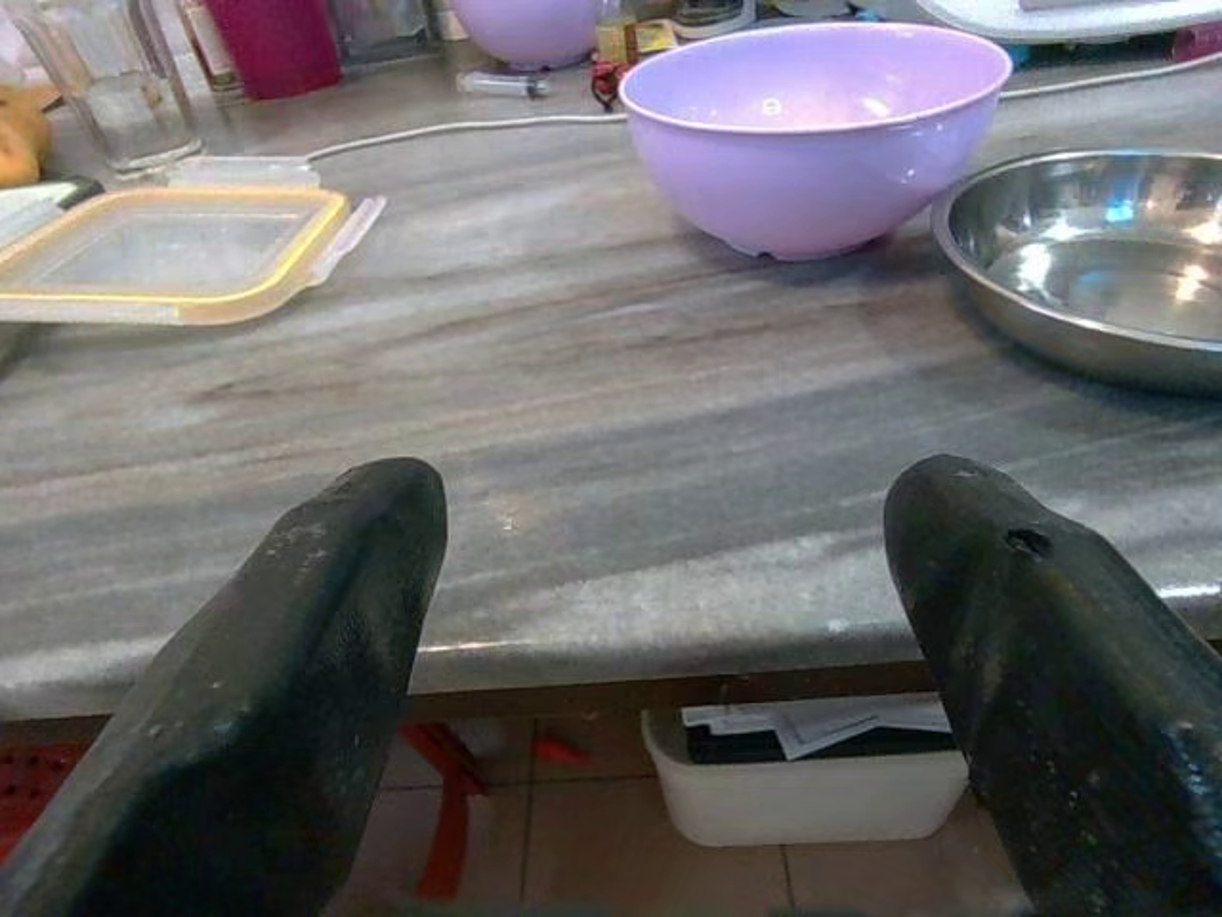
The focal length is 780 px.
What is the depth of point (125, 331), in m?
0.31
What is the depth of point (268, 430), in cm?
25.3
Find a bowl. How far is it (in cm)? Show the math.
Location: (770, 151)
Opposite edges: (646, 164), (992, 114)
Size in pixels = √((992 − 646)² + (164 − 114)²) = 350 px
True size ≈ 11.6 cm
Depth = focal length × true size ÷ size in pixels = 780 × 11.6 ÷ 350 = 25.9 cm
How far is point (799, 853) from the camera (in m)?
0.81
